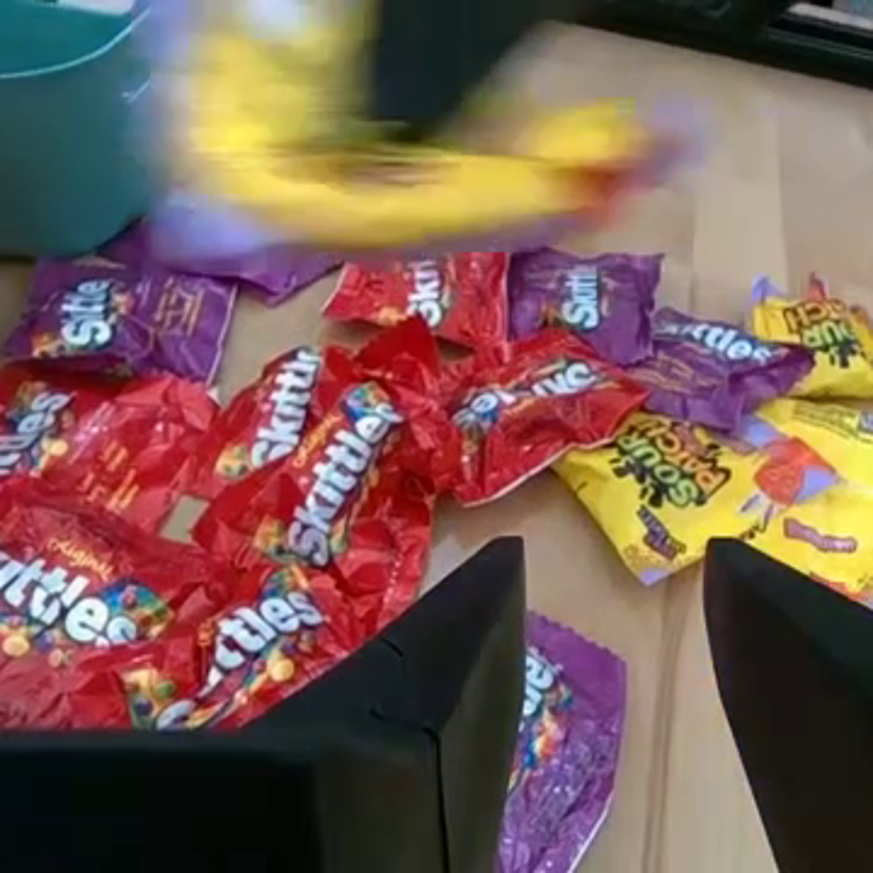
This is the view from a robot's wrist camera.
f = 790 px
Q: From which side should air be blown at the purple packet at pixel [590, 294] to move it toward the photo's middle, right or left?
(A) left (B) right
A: B
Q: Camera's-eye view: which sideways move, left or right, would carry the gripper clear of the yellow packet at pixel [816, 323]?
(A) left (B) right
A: A
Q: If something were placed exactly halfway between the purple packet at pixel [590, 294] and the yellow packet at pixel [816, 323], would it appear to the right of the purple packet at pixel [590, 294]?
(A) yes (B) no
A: A
